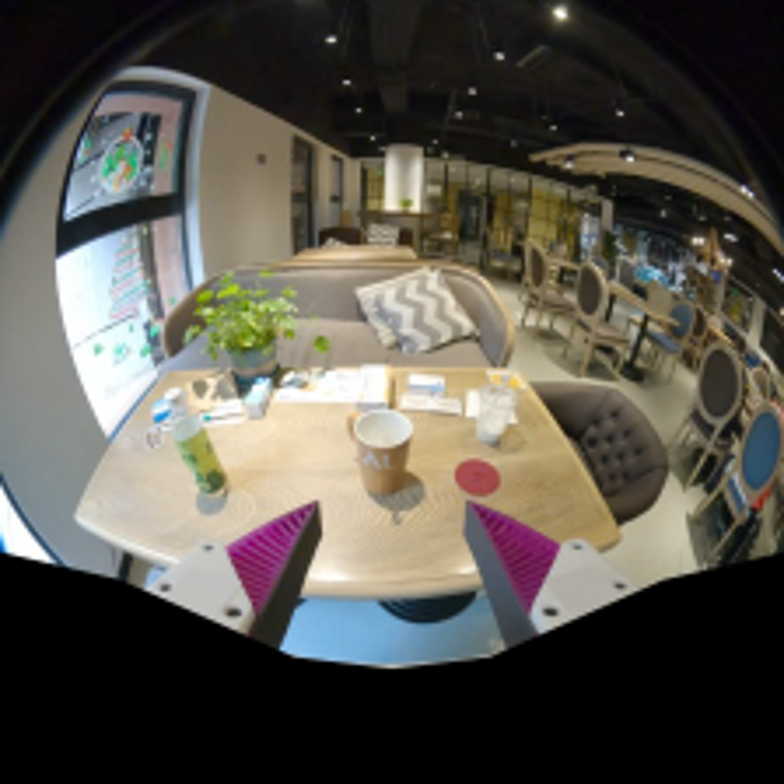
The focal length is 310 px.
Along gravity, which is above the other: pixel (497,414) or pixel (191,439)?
Pixel (191,439)

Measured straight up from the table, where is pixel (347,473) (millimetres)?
Approx. 0 mm

